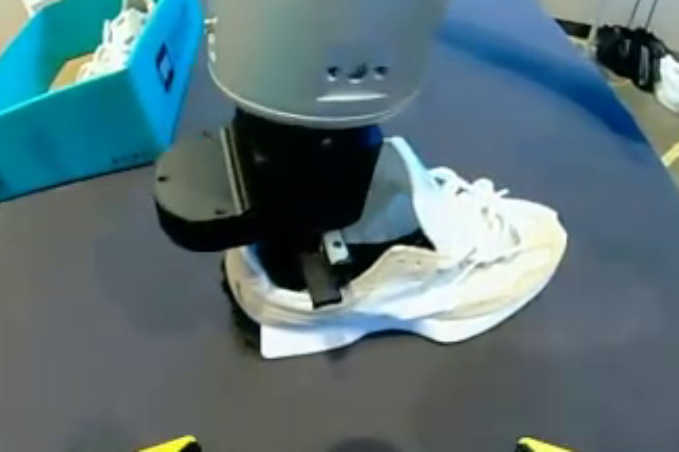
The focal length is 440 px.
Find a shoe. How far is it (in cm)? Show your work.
Location: (496, 253)
Edge pixels: (267, 357), (503, 189)
Span in the image = √((503 − 267)² + (357 − 189)²) = 290 px
Actual span ≈ 23.3 cm
Distance from the camera = focal length × actual span / span in the image = 440 × 23.3 / 290 = 35.4 cm
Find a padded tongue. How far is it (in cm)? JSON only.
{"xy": [403, 205], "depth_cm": 27.1}
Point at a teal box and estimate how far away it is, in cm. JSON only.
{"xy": [23, 134], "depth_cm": 38.8}
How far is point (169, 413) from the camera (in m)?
0.34
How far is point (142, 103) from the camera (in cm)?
41.0
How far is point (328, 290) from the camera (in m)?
0.25
